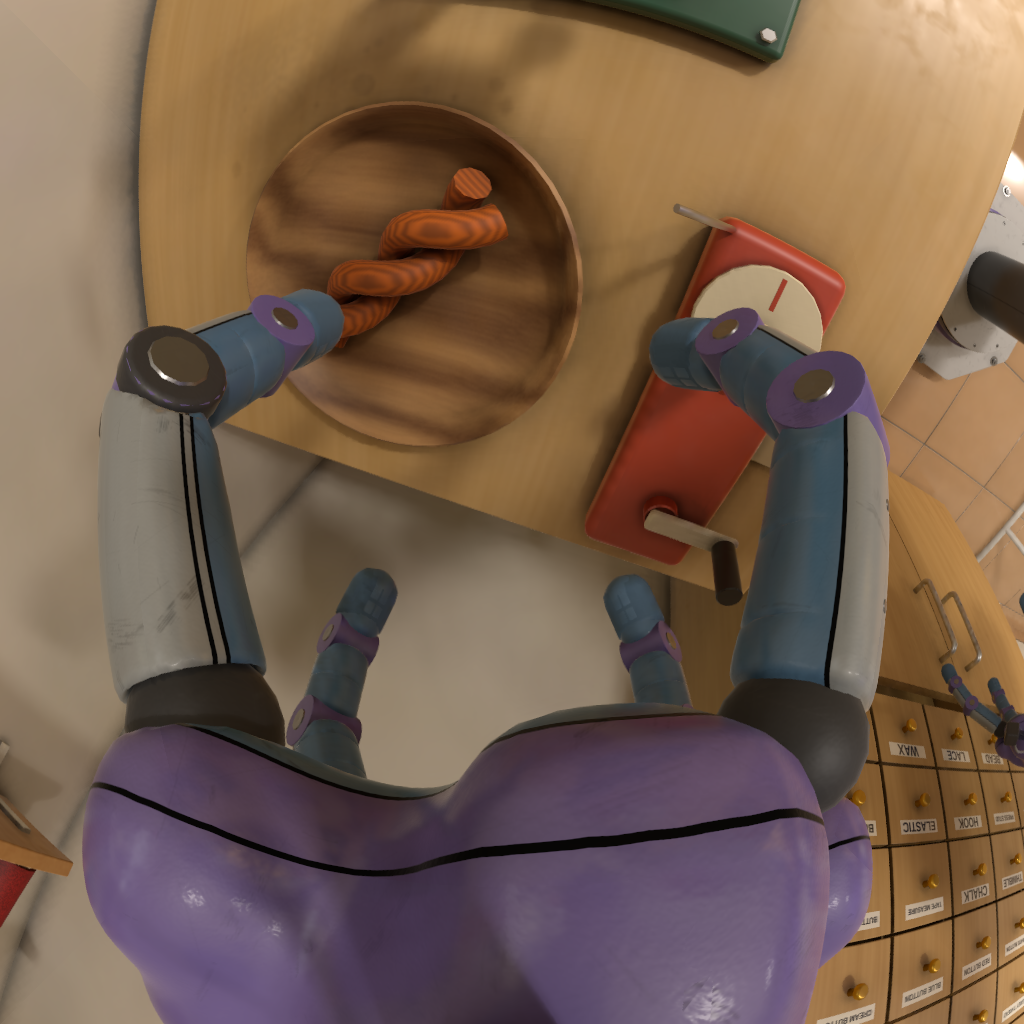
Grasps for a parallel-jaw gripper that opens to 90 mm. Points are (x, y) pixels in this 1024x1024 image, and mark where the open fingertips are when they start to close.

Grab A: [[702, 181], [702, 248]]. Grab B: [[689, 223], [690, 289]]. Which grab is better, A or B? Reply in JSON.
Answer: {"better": "A", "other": "finger_hits_object"}

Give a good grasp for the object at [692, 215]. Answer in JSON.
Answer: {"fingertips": [[691, 243], [714, 193]]}

